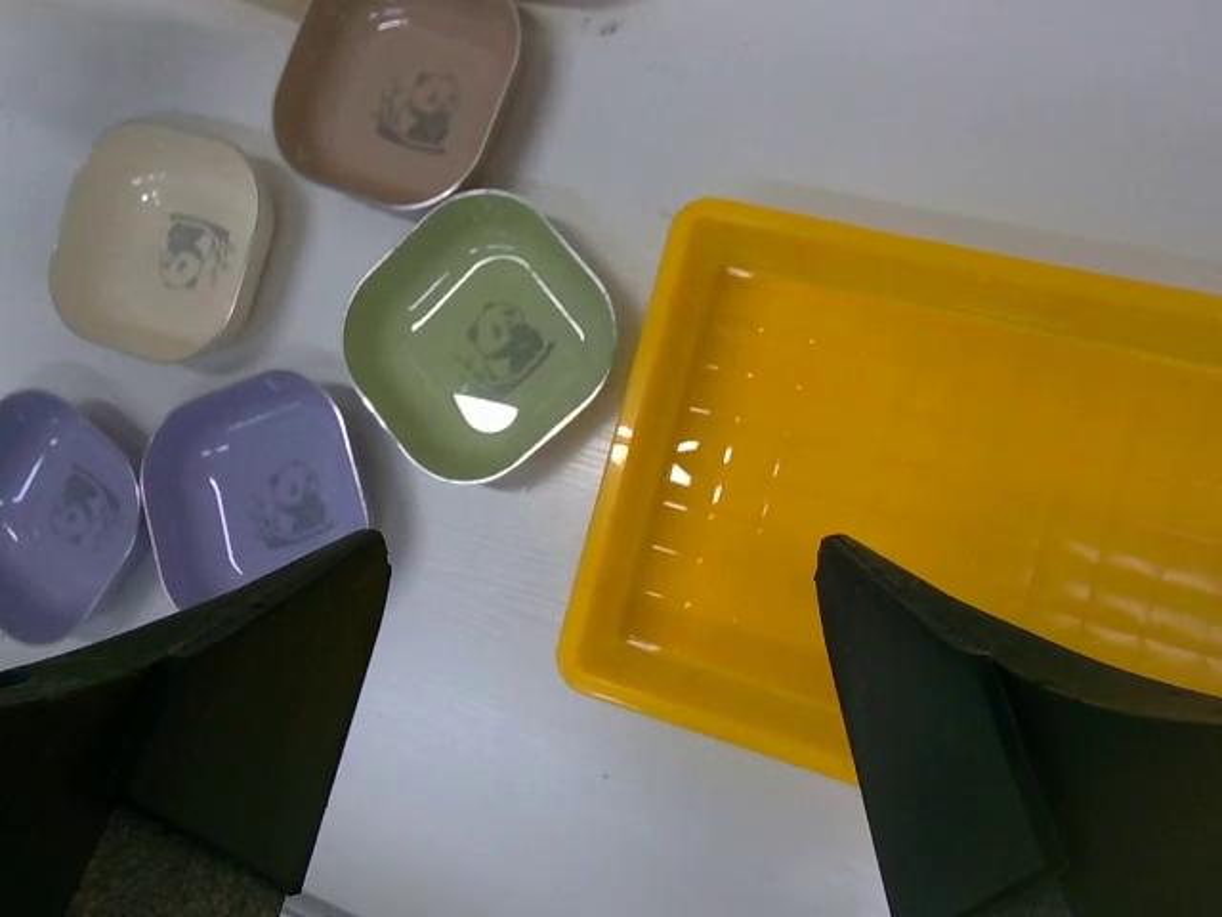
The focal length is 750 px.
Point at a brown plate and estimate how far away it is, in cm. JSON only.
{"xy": [392, 90], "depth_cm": 46.4}
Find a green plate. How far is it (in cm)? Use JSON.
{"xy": [482, 325], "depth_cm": 44.4}
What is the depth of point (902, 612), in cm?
10.3
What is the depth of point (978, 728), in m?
0.081
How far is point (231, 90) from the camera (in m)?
0.491
